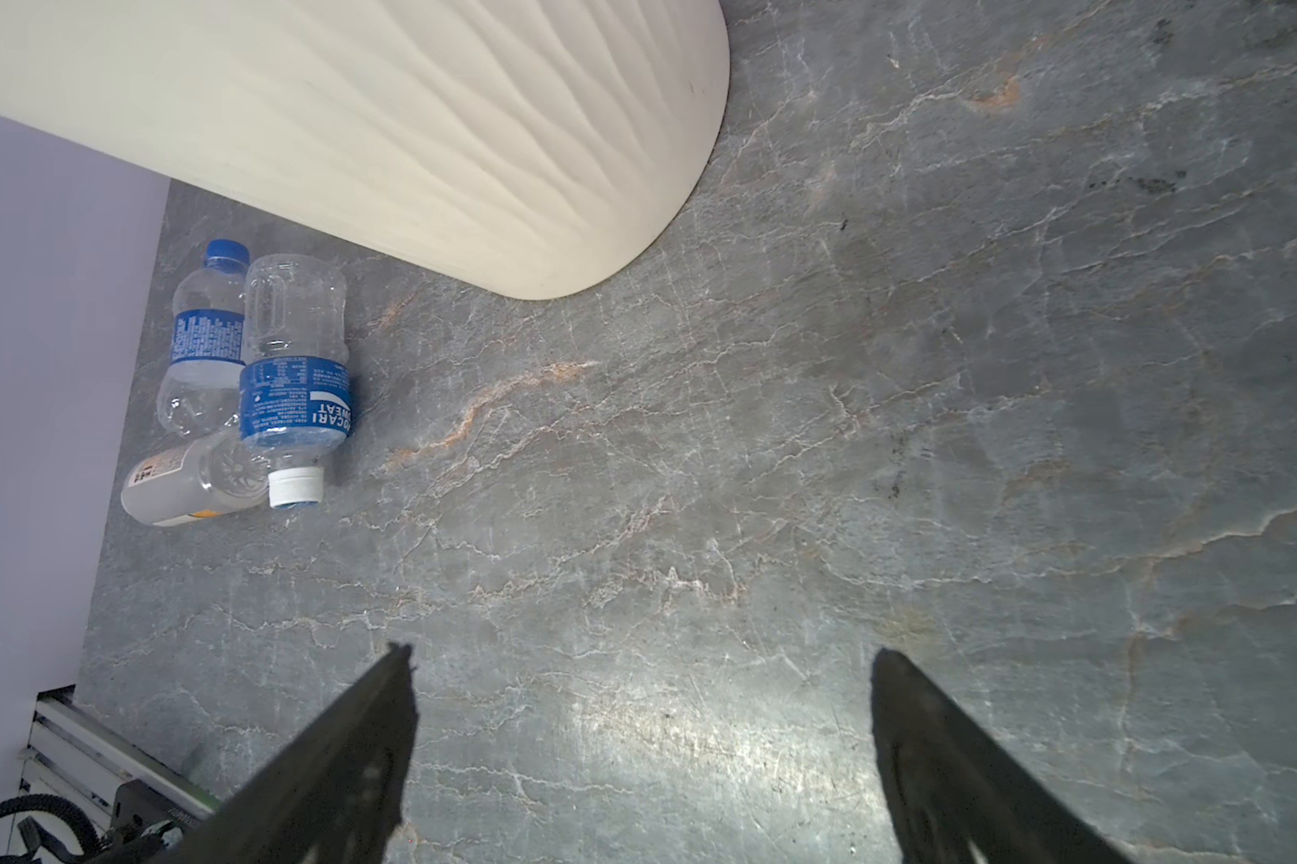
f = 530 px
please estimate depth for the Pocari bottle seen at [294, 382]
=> 34.6 cm
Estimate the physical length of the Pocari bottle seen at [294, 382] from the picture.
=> 16.2 cm
